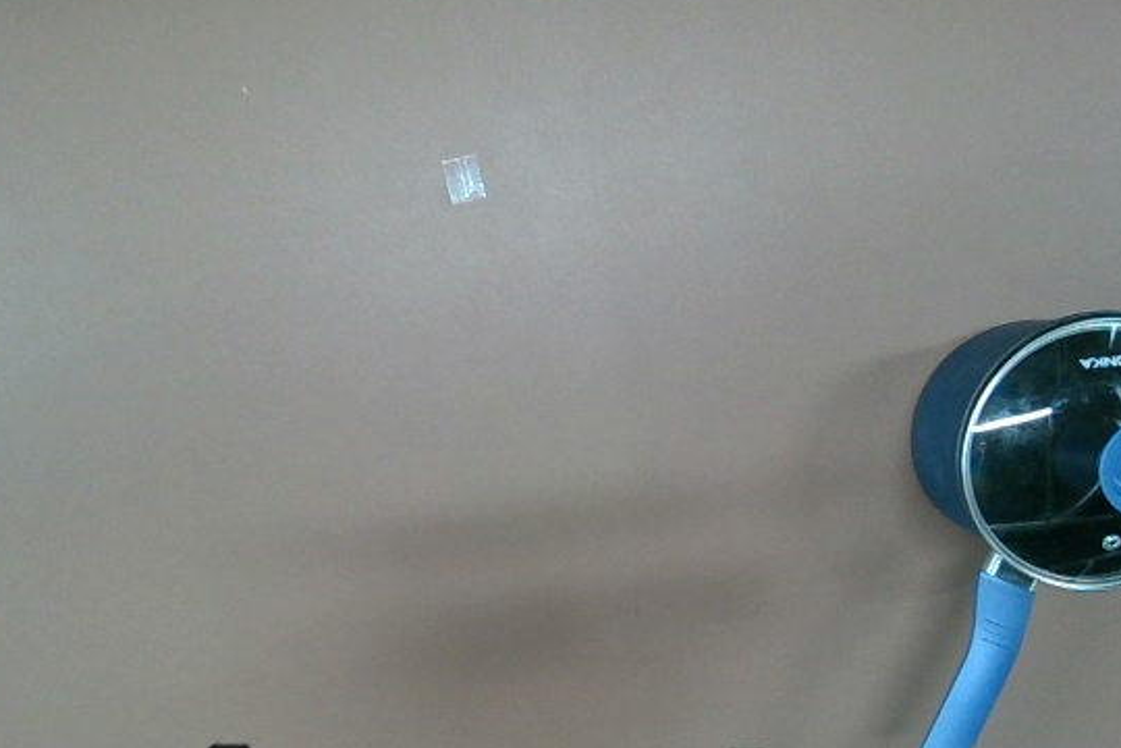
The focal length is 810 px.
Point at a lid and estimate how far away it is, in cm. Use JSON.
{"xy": [1084, 429], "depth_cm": 49.0}
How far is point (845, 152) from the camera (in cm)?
54.6
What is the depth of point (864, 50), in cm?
53.5
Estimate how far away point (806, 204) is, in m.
0.552
